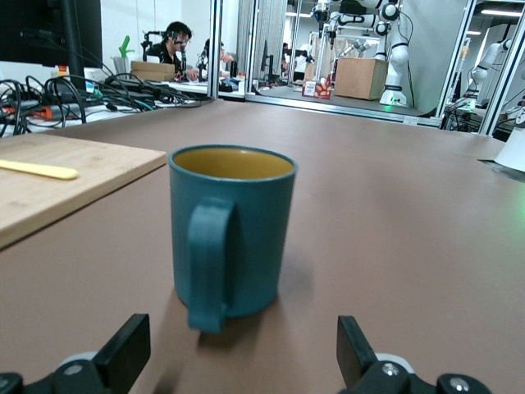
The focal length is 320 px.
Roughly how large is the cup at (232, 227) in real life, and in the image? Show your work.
Actual size ~ 11.6 cm
Edges: (232, 145), (232, 317)
Size in the image = 317 - 145 = 172 px
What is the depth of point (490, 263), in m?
0.30
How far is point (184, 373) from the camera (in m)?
0.16
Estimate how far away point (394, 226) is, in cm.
35.9
